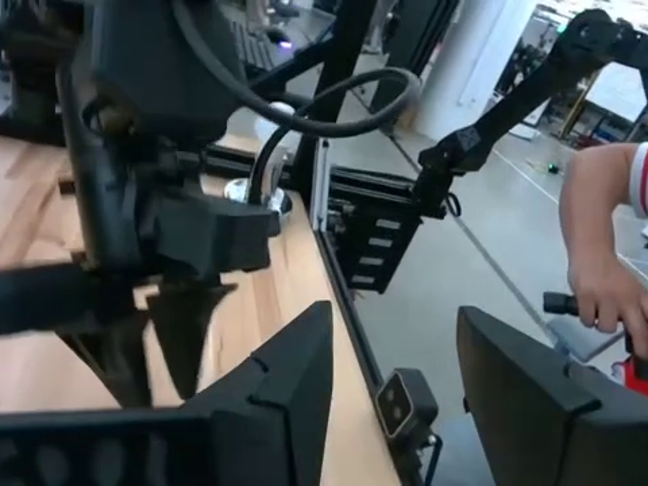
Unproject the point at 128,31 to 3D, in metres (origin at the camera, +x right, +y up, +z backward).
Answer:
(-0.074, 0.081, -0.174)

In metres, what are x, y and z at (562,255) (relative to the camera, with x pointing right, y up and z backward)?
(1.728, -0.093, -3.020)

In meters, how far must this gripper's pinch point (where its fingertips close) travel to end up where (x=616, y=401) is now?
0.054

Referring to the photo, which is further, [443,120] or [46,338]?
[443,120]

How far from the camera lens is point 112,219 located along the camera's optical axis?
0.671 feet

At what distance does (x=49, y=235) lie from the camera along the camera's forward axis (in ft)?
1.495

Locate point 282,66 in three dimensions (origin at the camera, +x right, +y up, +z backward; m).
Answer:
(-0.054, 0.238, -0.598)

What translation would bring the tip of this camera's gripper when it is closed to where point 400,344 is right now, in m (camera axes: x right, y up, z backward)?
(0.289, -0.388, -1.622)

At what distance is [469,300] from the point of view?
85.30 inches

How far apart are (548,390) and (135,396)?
0.770 ft

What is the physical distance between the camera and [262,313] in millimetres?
453

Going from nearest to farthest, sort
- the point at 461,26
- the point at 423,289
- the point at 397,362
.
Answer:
the point at 397,362 → the point at 423,289 → the point at 461,26

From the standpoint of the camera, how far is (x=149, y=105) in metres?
0.181

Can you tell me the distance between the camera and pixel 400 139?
154.00 inches

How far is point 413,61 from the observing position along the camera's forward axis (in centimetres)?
362.6

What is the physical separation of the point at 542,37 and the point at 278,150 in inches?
194.87

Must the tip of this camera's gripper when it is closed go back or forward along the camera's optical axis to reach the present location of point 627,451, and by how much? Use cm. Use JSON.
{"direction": "back", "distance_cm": 6.1}

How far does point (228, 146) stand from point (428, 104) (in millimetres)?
3599

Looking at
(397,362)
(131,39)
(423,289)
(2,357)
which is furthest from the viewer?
(423,289)

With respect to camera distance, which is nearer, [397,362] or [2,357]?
[2,357]

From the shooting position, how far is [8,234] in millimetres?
441

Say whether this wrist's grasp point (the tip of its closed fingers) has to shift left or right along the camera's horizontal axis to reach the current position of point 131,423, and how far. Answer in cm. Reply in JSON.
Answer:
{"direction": "left", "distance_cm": 3.5}

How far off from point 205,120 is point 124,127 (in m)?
0.034

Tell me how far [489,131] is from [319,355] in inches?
27.92

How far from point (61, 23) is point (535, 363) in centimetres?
25.4

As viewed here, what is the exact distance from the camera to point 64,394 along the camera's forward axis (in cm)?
32.4

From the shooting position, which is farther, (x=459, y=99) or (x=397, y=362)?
(x=459, y=99)
